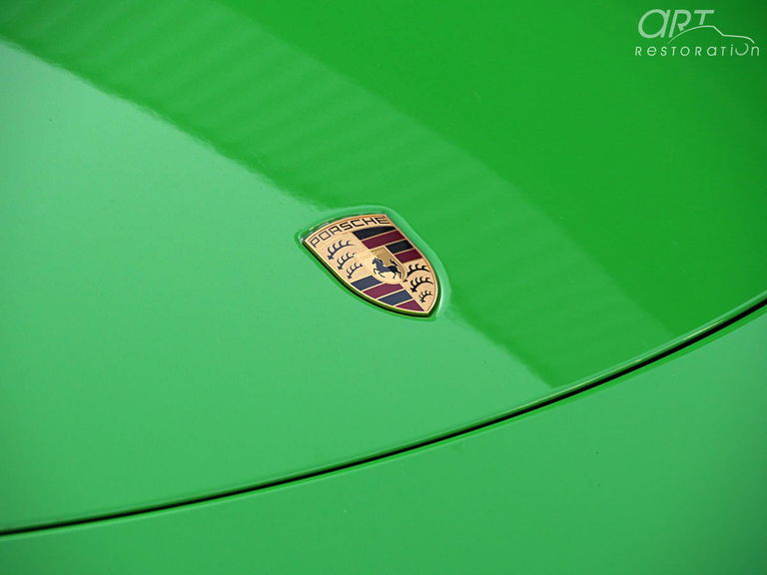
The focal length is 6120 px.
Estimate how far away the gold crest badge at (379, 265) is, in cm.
275.1
